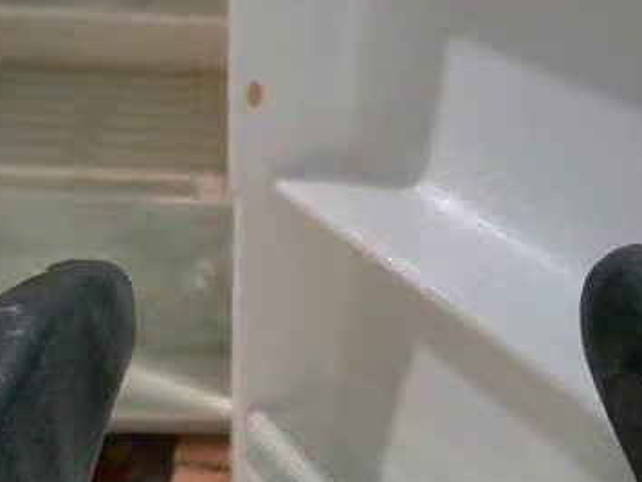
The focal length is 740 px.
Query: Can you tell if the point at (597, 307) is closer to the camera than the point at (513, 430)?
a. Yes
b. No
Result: a
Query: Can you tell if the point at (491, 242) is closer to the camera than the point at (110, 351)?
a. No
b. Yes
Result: a
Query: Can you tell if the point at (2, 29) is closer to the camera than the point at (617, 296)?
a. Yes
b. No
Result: b
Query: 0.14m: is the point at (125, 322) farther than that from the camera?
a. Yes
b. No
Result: b
